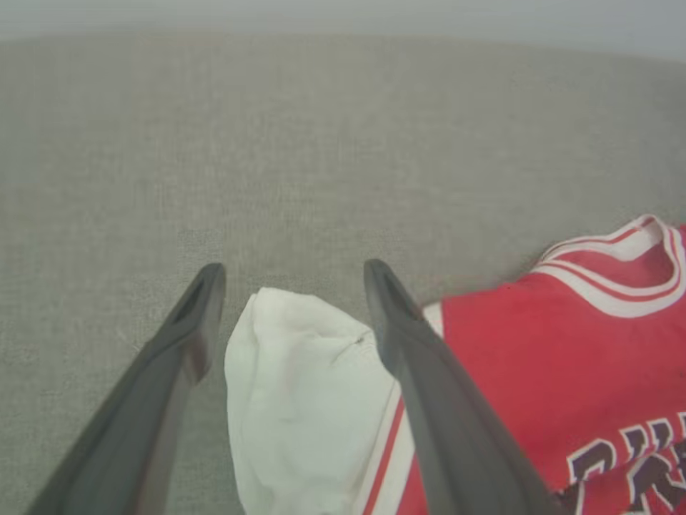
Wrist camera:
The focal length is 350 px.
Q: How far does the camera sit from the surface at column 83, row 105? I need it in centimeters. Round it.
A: Roughly 29 cm.
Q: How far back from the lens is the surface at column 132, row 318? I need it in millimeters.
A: It's about 207 mm away.
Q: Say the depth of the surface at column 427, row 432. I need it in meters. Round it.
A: It's 0.06 m away.
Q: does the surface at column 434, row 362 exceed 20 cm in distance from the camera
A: No.
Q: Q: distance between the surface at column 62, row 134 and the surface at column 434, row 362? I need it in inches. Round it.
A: Estimated: 14 in.
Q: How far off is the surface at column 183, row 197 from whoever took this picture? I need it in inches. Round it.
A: It's roughly 10 in from the lens.
